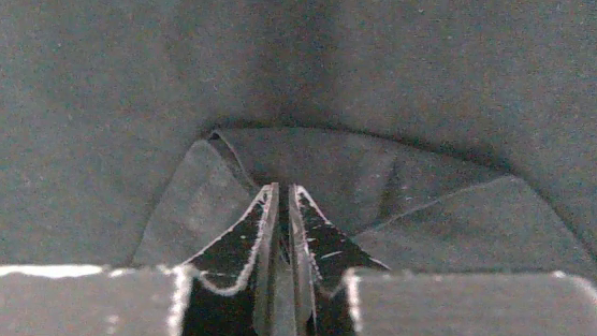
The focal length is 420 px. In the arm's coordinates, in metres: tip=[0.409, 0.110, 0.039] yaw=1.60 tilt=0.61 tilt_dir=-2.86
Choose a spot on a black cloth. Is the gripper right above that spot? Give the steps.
Black cloth: pixel (99, 48)
Spot straight below the gripper: (291, 173)
Offset right in the picture ≈ -0.088 m
Offset up in the picture ≈ 0.046 m
Picture right, in the arm's axes = (cos(yaw), sin(yaw)) = (cos(1.60), sin(1.60)) = (-0.029, 1.000)
Picture up, in the arm's axes = (-sin(yaw), cos(yaw)) = (-1.000, -0.029)
Move = offset right × picture right + offset up × picture up = -0.088 × (-0.029, 1.000) + 0.046 × (-1.000, -0.029) = (-0.043, -0.089) m
Goal = tip + move = (0.409, 0.110) + (-0.043, -0.089) = (0.366, 0.021) m
Length of the move = √((-0.043)² + (-0.089)²) = 0.099 m
Lined up (within 0.02 m)? 0.099 ≥ 0.02, so no
